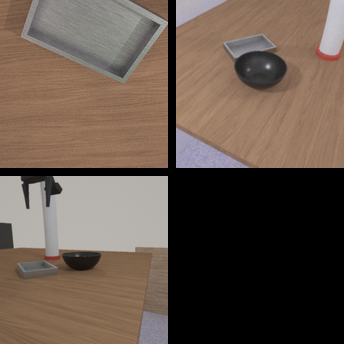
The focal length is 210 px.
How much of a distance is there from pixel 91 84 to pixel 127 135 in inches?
5.73

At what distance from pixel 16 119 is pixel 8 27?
7.39 inches

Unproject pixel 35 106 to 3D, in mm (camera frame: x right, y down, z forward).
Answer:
(-90, 43, 391)

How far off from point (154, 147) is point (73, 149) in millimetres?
173

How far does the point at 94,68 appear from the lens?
31.2cm

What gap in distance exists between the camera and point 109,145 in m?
0.44

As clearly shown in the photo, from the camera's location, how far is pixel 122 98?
0.37 metres

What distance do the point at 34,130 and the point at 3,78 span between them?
0.427ft

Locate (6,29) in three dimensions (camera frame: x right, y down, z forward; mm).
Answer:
(-114, -80, 310)

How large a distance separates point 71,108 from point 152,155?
0.22 metres

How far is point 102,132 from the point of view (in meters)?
0.42

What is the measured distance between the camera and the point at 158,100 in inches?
14.58

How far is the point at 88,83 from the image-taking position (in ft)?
1.17

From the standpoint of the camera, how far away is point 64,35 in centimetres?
30.7

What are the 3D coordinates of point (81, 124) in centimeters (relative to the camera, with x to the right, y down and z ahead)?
(-0.6, 8.1, 41.2)

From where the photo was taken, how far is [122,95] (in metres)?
0.37

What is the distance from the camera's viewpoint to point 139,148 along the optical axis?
0.45 metres
